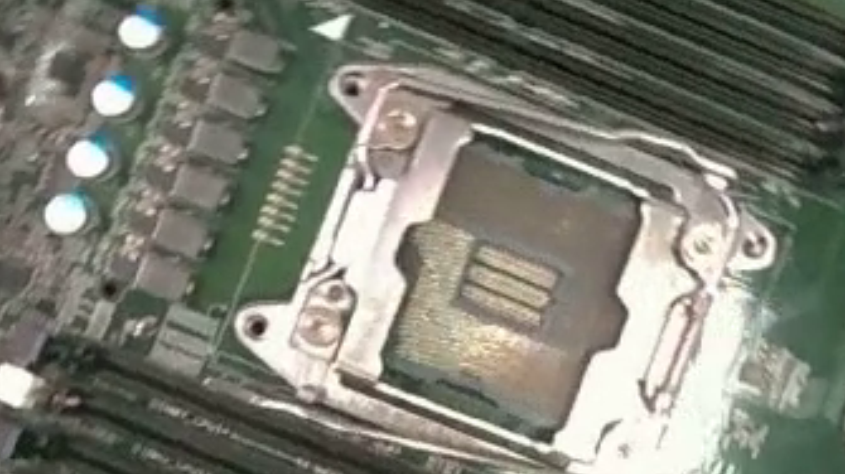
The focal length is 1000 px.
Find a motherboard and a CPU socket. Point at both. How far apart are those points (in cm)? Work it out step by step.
Motherboard: pixel (354, 233), depth ≈ 21.2 cm
CPU socket: pixel (515, 271), depth ≈ 21.6 cm
Gap in the image plane ≈ 3.6 cm
Depth gap = 21.6 - 21.2 = 0.4 cm
Straight-line distance = √(gap in the image plane² + depth gap²) = √(3.6² + 0.4²) = 3.6 cm
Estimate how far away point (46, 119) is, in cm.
21.5
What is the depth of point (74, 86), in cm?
21.5
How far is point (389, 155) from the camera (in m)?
0.214
